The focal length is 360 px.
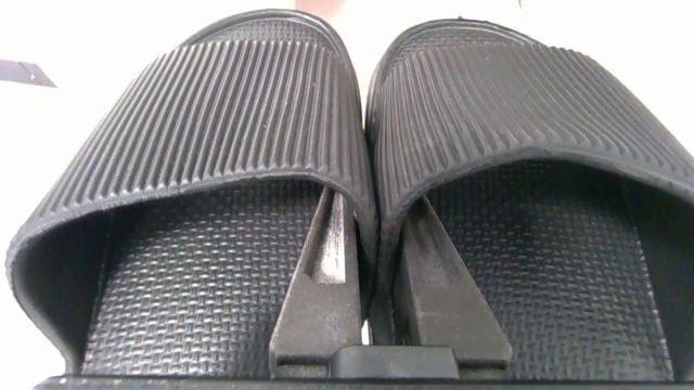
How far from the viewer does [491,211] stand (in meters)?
0.126

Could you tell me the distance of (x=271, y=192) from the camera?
0.412ft

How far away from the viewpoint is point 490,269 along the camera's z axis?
0.115m

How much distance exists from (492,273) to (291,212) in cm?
6.9

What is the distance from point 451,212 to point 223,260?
0.077 m

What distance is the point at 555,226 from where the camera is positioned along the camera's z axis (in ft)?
0.397

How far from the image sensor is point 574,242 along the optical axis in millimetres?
117

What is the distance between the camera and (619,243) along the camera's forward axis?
0.379ft

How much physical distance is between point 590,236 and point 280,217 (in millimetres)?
104

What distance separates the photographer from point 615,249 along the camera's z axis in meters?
0.114

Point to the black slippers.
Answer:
[249, 141]

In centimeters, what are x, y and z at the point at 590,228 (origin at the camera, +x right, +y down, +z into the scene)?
(8.3, 1.2, 11.9)

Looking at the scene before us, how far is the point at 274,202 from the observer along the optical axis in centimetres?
12.4

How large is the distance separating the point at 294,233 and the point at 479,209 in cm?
6.6

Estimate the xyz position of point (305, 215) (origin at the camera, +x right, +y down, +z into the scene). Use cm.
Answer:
(-1.4, 0.7, 11.9)
